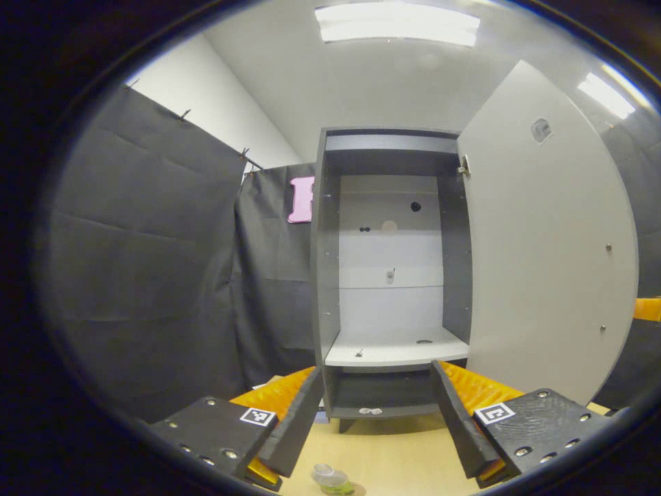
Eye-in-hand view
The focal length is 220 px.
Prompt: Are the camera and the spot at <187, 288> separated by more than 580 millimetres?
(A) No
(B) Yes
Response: B

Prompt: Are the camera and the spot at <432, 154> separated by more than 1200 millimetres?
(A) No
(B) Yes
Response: A

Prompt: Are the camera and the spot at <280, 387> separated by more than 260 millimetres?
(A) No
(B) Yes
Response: A

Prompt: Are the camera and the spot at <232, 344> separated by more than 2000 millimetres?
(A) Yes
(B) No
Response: B

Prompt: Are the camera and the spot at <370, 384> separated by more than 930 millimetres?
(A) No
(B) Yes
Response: A

